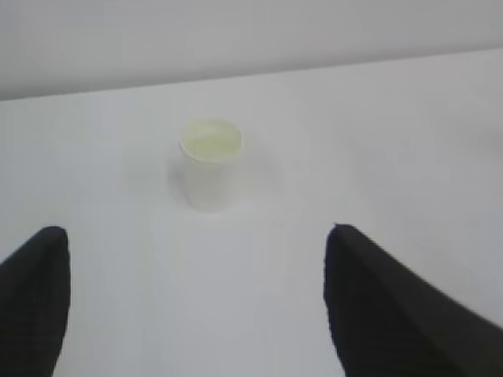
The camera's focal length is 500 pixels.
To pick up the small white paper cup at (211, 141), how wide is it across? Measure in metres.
0.052 m wide.
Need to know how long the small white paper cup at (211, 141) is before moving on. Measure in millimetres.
It's about 98 mm long.
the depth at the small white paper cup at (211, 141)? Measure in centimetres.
I'd estimate 53.4 cm.
